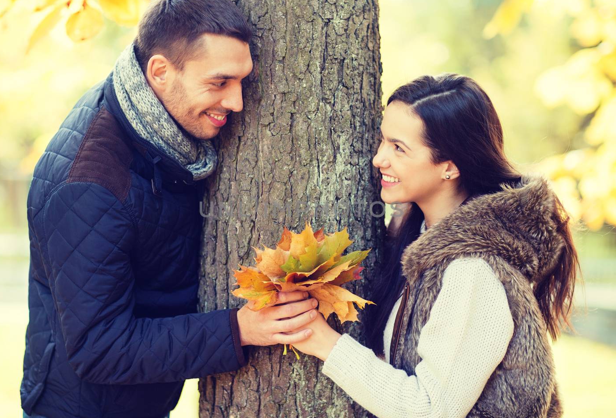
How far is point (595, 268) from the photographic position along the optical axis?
37.0 ft

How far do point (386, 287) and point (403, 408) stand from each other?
0.50m

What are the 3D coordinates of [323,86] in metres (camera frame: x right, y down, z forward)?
(0.05, -0.44, 2.17)

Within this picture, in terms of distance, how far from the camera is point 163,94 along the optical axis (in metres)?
2.12

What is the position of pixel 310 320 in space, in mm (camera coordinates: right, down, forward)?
(8, 354, 1937)

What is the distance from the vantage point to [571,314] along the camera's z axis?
232 cm

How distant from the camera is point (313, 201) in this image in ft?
7.13

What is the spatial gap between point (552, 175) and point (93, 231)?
11.3ft

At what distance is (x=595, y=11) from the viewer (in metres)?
3.85

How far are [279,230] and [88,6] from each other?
4.50ft

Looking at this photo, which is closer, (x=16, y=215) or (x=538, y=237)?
(x=538, y=237)

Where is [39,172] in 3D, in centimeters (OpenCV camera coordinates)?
(-91, -12, 206)

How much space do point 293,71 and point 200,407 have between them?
1337mm

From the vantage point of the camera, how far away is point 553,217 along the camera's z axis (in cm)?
202

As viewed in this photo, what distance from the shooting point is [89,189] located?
1925 mm

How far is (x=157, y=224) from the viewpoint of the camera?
6.82 feet

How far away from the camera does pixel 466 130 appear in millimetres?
2134

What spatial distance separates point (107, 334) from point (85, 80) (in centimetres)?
470

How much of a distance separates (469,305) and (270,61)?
1.09 meters

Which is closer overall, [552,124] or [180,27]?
[180,27]

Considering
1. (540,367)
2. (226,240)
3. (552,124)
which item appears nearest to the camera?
(540,367)

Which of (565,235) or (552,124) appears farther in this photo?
(552,124)

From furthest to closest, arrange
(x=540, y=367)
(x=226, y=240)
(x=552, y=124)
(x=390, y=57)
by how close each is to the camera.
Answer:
(x=552, y=124)
(x=390, y=57)
(x=226, y=240)
(x=540, y=367)
